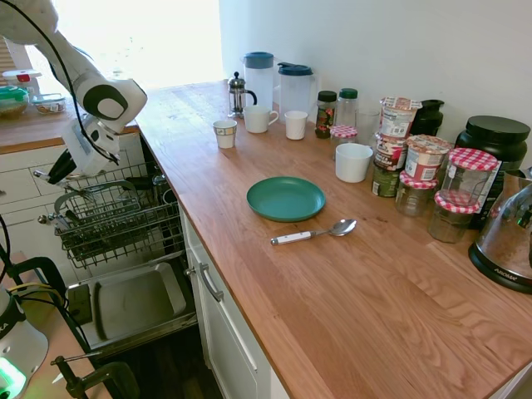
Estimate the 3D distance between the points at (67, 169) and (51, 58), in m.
0.275
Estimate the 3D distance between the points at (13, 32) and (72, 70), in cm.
20.4
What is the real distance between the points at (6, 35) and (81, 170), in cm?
32.8
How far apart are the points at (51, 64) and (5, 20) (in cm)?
24.5
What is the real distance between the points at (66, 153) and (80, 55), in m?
0.257
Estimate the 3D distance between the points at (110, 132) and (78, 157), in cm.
10.0
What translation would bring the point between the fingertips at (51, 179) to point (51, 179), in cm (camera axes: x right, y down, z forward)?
0.6, 0.1, -1.3
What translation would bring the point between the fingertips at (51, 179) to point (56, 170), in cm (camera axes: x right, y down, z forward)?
2.0, -2.3, -1.4
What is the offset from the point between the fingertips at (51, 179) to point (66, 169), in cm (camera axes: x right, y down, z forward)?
4.9, -2.5, -1.4
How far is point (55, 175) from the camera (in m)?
0.852
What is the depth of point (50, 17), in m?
0.552
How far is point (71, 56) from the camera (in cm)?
74.4
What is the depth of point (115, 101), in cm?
76.4
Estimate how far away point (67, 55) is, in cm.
74.0
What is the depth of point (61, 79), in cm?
75.1
